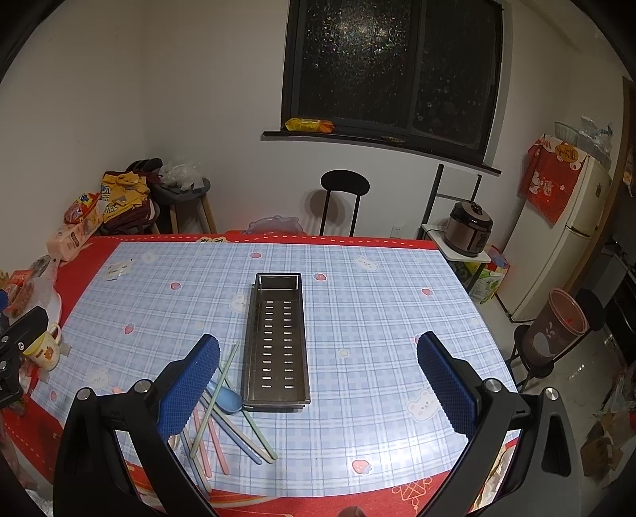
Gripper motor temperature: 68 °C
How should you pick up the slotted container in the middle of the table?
Grip its side walls and keep it level
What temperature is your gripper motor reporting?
68 °C
how far away is the point at (140, 183) from the camera in this shot
Use m.
Roughly 0.883m
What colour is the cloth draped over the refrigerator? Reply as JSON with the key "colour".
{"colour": "red"}
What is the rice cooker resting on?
A chair
What's the camera's distance to the perforated metal tray located at (277, 341)? Use m.
Roughly 0.433m
Has the point at (458, 205) got more than 3m of space between it and the camera?
No
